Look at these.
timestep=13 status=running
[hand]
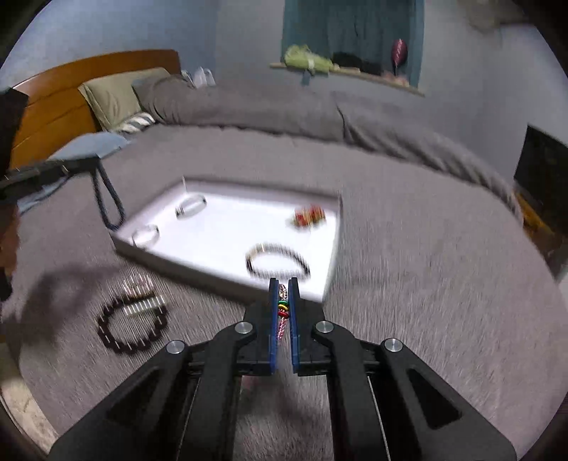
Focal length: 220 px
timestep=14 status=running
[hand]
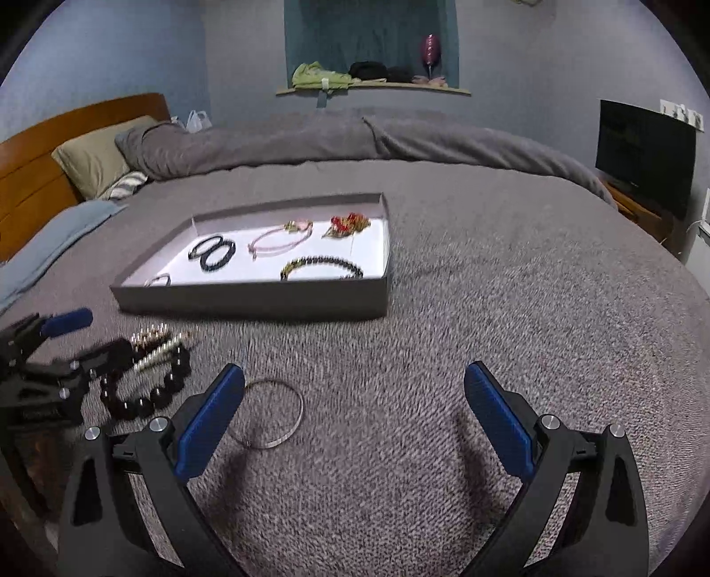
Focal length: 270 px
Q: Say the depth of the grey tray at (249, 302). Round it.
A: 0.19m
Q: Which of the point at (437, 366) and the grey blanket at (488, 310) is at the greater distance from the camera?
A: the grey blanket at (488, 310)
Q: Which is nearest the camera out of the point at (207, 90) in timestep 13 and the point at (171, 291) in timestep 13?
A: the point at (171, 291) in timestep 13
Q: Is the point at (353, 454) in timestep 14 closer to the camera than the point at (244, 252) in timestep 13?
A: yes
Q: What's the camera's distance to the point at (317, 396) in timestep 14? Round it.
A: 0.14m
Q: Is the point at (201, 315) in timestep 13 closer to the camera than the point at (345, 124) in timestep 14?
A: yes
